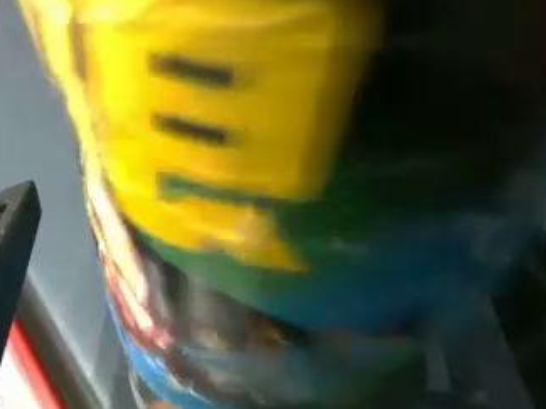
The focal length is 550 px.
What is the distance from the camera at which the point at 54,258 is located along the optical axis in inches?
6.80

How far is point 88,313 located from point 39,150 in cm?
7.2

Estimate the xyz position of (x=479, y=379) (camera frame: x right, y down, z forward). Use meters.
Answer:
(0.056, 0.049, 0.158)

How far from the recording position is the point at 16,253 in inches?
3.94

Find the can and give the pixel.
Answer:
(235,169)

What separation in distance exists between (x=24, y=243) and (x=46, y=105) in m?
0.13

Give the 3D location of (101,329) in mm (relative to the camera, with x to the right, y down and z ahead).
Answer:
(-51, 37, 160)

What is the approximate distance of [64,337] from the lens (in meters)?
0.16

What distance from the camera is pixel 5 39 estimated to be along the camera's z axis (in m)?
0.24

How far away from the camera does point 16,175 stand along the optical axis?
0.628 ft

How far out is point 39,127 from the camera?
0.21 metres

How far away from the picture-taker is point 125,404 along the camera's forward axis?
14.7 cm

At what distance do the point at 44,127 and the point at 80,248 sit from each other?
0.06 meters

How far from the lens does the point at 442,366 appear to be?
0.16m
